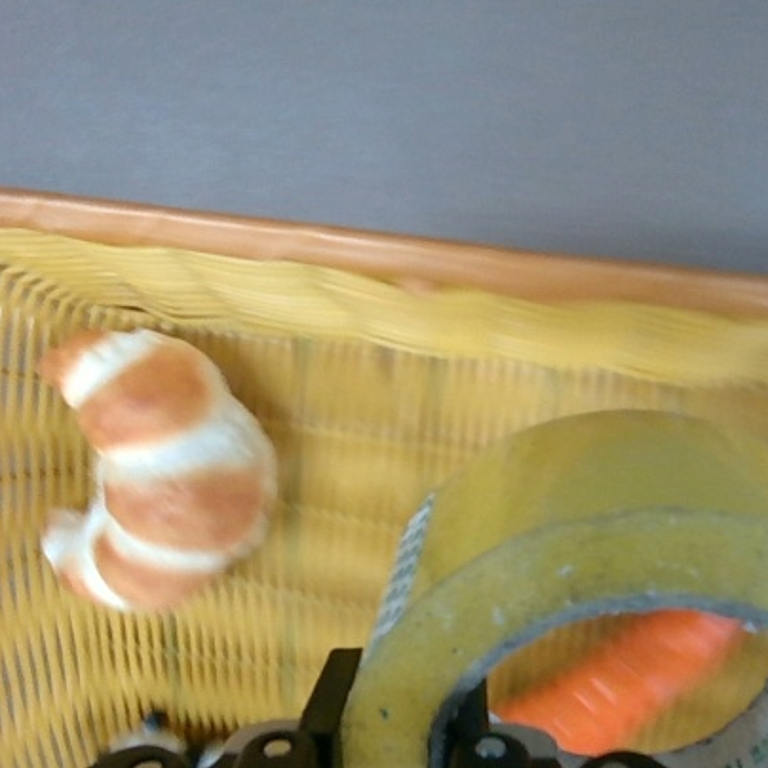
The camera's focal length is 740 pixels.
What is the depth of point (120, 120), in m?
0.248
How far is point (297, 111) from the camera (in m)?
0.244
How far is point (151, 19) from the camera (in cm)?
23.8
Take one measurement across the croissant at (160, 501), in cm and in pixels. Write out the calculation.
Real size ≈ 9.2 cm
Opposite edges: (159, 609), (162, 335)
Size in pixels = √((162 − 159)² + (609 − 335)²) = 274 px
